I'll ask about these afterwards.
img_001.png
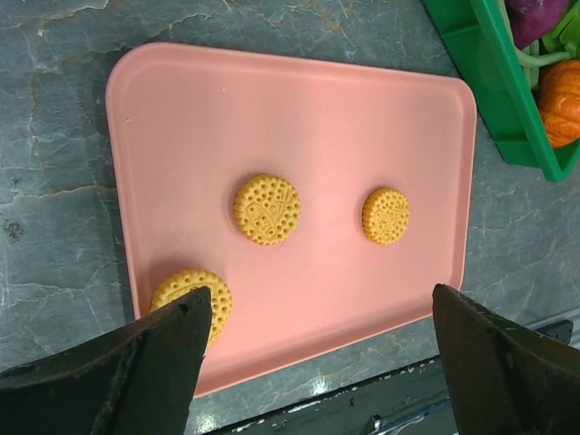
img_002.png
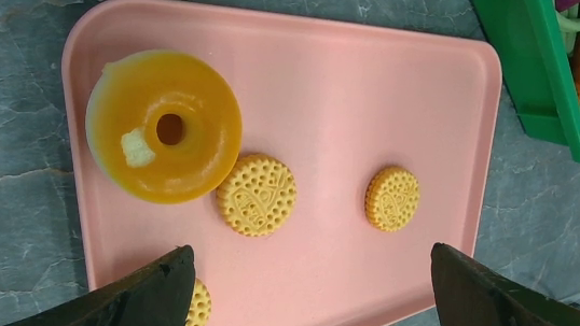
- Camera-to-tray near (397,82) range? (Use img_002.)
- 29 centimeters.
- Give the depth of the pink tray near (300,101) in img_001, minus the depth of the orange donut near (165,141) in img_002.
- 9 centimeters.
